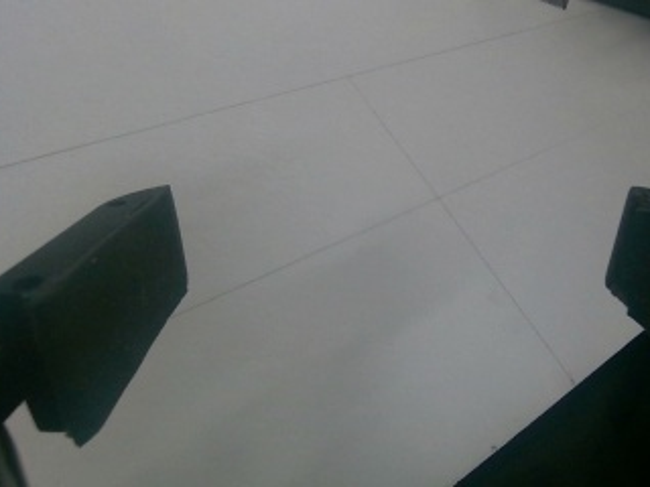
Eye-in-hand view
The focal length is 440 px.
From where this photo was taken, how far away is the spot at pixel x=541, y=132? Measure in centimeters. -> About 26 centimeters from the camera.
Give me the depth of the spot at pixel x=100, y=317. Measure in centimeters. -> 7 centimeters.
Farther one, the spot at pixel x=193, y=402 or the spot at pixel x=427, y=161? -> The spot at pixel x=427, y=161, by depth.
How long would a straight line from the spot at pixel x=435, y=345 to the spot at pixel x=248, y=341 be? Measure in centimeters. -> About 8 centimeters apart.
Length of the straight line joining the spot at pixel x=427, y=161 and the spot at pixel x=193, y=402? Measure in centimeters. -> Just about 16 centimeters.
